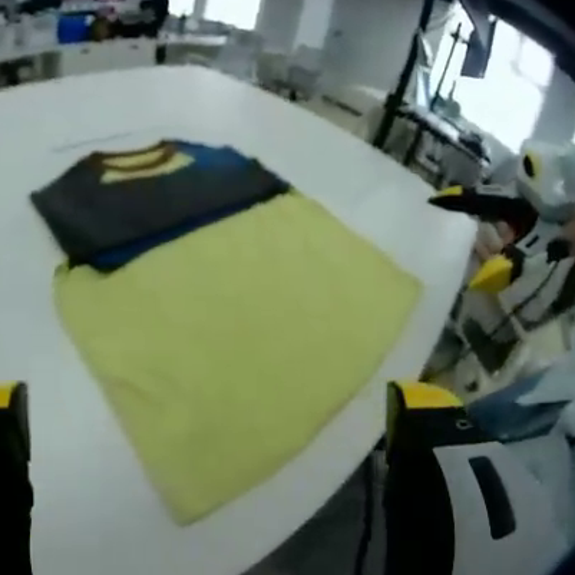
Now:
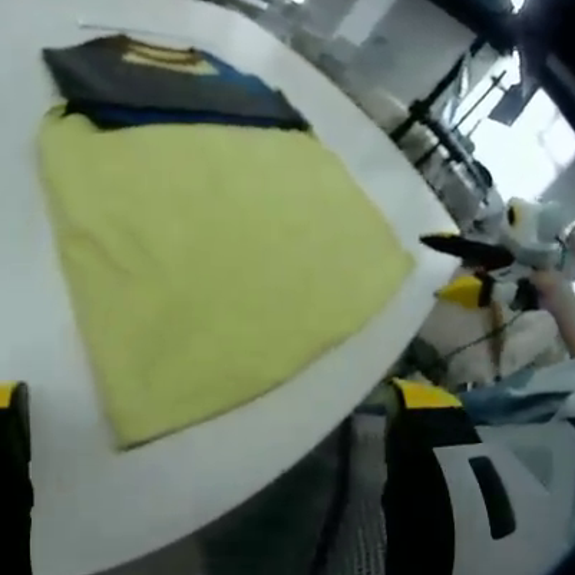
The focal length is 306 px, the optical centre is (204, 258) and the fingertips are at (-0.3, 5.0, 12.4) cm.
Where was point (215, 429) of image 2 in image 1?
[253, 496]
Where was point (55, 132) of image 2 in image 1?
[68, 291]
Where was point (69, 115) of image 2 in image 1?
[74, 268]
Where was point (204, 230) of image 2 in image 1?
[214, 344]
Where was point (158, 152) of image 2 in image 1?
[159, 278]
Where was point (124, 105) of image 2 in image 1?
[117, 245]
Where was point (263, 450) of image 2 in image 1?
[294, 503]
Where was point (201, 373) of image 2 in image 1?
[235, 459]
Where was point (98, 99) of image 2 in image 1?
[94, 249]
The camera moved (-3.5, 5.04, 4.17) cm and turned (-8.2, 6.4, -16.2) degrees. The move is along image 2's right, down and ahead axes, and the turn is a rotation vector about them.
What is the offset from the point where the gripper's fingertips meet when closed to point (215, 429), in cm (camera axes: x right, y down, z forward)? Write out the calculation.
Same point in image 1: (253, 496)
Lens distortion: too large to triangulate
Depth ≈ 13.6 cm
Right of the camera ≈ 0.6 cm
Down from the camera ≈ 8.6 cm
Offset = (right, down, depth) - fingertips = (0.6, 8.6, 13.6) - (-0.3, 5.0, 12.4) = (0.9, 3.6, 1.2) cm
Between the fingers? no
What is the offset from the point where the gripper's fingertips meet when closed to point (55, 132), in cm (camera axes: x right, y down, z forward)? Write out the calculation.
Same point in image 1: (68, 291)
Lens distortion: too large to triangulate
Depth ≈ 20.1 cm
Right of the camera ≈ -11.5 cm
Down from the camera ≈ -9.7 cm
Offset = (right, down, depth) - fingertips = (-11.5, -9.7, 20.1) - (-0.3, 5.0, 12.4) = (-11.2, -14.7, 7.7) cm
Between the fingers? no
